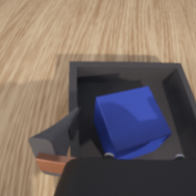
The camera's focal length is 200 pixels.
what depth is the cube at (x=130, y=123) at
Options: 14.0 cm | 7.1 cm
14.0 cm

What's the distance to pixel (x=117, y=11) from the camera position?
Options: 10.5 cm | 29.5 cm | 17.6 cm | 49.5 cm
29.5 cm

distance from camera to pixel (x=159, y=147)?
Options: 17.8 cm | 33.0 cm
17.8 cm

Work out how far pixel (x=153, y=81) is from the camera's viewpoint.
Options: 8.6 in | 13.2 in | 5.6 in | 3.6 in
8.6 in

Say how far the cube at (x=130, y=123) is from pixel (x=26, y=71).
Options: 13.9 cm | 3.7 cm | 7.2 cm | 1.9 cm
13.9 cm

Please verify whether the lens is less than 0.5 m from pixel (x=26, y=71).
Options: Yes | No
Yes

